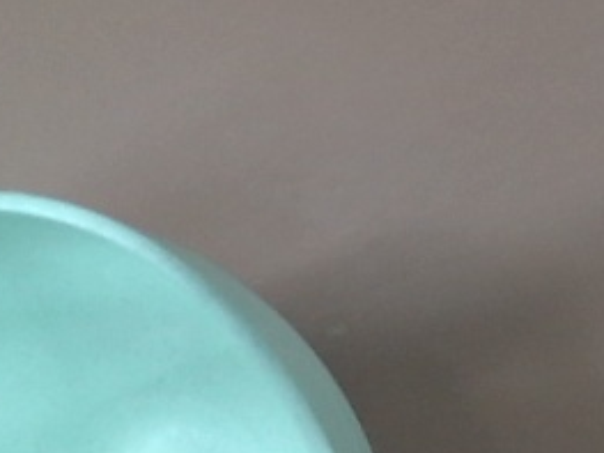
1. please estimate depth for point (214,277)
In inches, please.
6.1in
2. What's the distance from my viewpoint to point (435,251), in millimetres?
366mm
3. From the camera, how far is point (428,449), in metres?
0.379m
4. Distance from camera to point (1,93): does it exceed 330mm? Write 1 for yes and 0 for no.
1
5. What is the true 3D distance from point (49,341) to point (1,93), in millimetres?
316mm
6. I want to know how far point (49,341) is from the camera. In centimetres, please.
19.7cm
